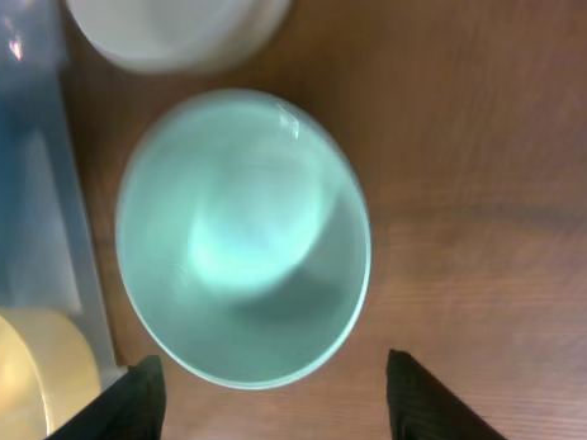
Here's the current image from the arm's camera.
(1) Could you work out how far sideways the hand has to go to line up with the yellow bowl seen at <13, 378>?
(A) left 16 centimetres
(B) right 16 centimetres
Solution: (A)
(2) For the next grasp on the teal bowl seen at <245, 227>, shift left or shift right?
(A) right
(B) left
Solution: (B)
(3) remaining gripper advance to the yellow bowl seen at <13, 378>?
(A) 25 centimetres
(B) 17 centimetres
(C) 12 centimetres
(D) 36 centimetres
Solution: (C)
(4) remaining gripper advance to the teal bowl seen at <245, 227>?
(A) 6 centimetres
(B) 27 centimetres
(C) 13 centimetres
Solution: (C)
